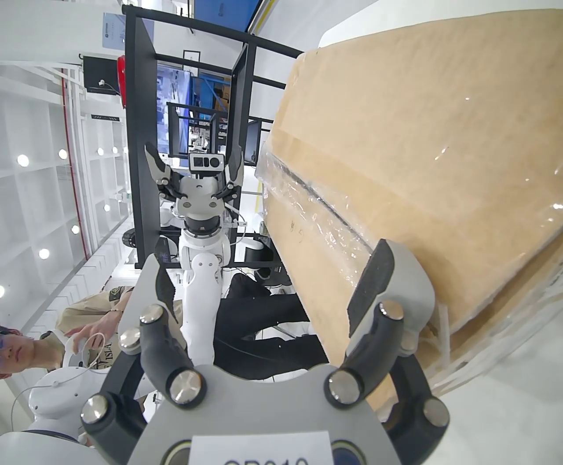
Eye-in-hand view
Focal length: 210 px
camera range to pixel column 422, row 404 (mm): 62
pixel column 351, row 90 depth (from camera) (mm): 147
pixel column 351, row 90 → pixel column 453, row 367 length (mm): 168
